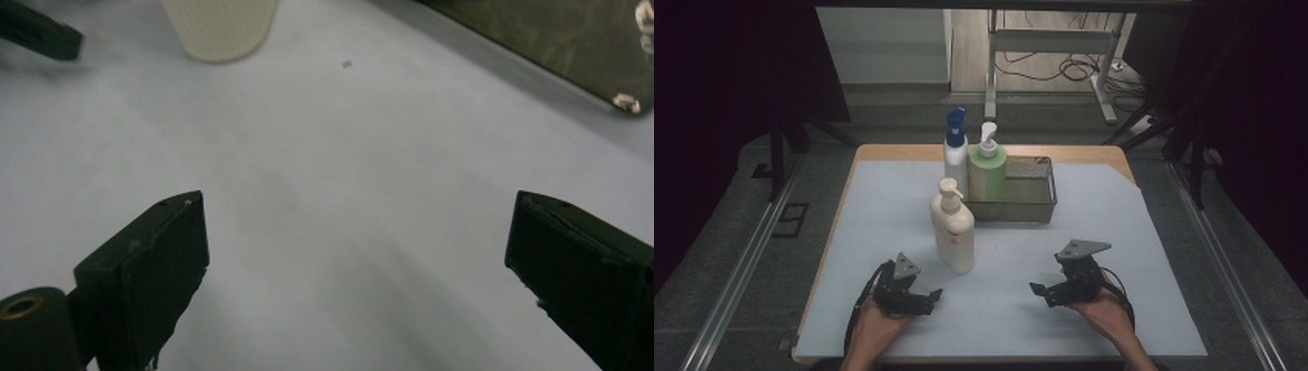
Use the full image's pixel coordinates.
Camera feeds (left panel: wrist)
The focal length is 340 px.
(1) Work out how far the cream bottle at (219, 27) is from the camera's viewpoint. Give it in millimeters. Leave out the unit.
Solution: 190
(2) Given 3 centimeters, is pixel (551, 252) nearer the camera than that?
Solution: No
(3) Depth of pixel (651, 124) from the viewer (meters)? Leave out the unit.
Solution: 0.164
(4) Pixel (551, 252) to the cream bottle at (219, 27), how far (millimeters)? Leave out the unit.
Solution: 191
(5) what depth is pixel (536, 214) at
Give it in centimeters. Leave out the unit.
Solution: 7.9
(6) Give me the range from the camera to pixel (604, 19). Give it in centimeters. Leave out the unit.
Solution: 14.9
